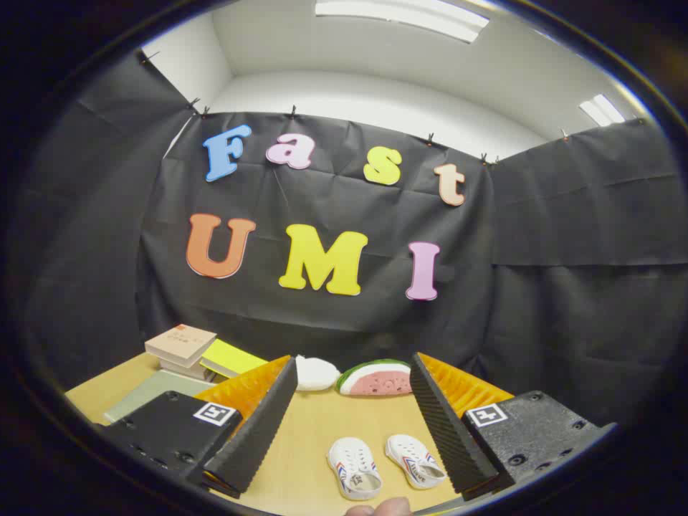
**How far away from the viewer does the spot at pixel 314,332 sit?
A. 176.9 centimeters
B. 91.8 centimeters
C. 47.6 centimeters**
B.

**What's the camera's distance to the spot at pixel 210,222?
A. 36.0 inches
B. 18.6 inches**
A.

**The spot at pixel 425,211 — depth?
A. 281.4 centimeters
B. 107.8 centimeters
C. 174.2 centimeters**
B.

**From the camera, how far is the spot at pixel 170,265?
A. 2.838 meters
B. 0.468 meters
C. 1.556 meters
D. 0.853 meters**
D.

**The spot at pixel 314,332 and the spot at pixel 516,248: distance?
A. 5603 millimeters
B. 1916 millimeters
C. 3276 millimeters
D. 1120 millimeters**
D.

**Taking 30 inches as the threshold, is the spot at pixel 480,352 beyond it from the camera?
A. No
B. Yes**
B.

